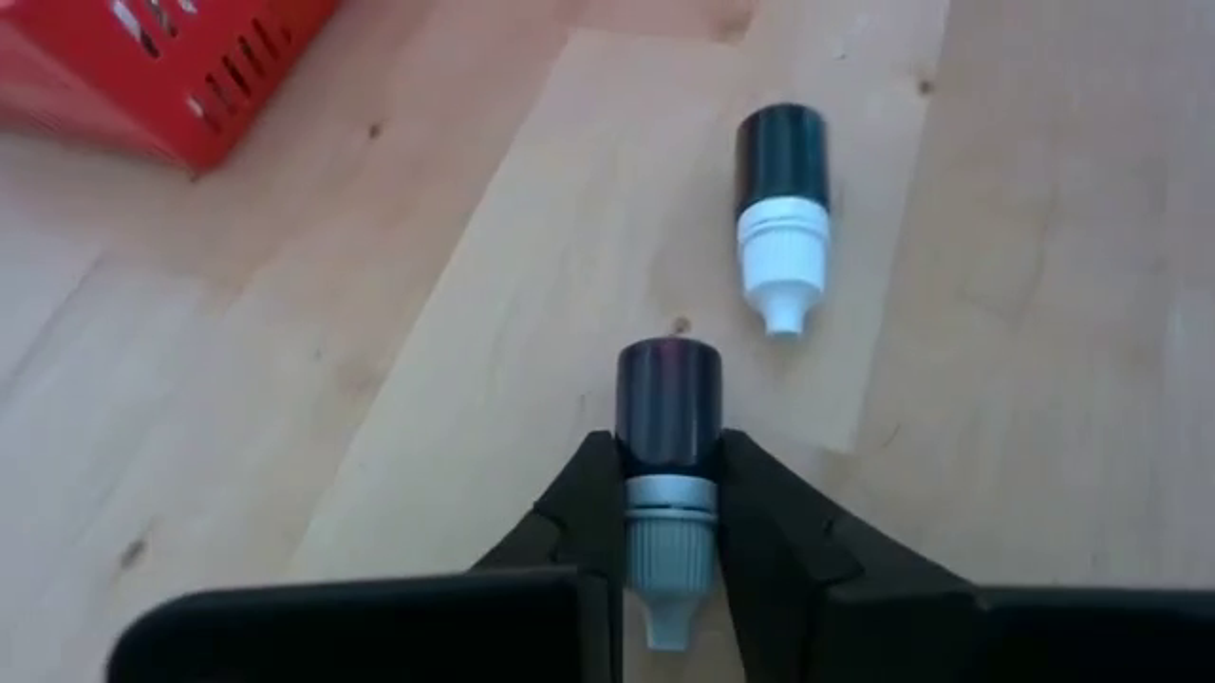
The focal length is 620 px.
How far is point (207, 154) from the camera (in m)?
0.159
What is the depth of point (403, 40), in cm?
17.5
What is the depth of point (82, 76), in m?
0.125
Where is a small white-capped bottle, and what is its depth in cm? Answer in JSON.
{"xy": [783, 215], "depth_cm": 11.2}
